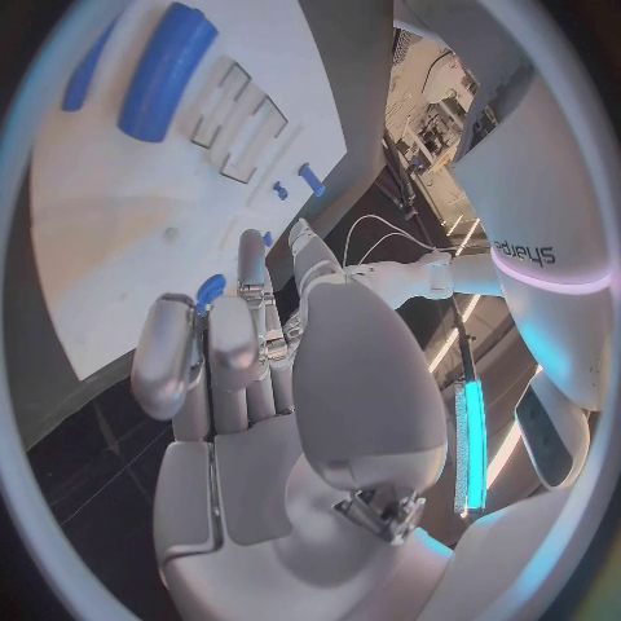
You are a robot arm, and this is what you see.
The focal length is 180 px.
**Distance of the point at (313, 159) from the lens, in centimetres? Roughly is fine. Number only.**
24

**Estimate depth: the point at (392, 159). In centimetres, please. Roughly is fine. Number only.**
53

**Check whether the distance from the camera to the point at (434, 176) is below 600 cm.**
yes

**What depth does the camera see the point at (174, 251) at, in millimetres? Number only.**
168

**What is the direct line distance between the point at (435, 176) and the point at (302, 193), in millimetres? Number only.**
3706

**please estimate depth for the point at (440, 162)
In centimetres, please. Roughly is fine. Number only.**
162

